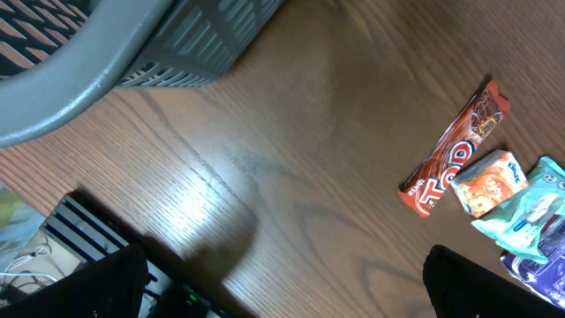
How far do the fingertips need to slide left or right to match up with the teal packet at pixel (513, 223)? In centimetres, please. right by 27.2
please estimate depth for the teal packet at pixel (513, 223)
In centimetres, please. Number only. 33.7
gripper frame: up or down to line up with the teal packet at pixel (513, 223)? down
